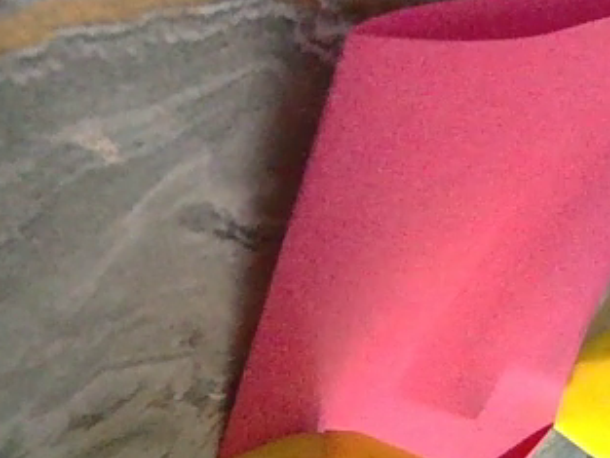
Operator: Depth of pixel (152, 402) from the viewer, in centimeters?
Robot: 6.8 cm
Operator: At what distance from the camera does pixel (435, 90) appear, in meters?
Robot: 0.071 m
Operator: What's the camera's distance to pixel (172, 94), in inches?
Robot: 2.0 in
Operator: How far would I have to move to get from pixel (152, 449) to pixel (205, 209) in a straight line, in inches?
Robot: 1.0 in
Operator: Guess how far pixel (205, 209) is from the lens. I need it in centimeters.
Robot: 6.0 cm
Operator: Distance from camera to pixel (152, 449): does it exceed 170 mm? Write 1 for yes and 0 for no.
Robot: 0
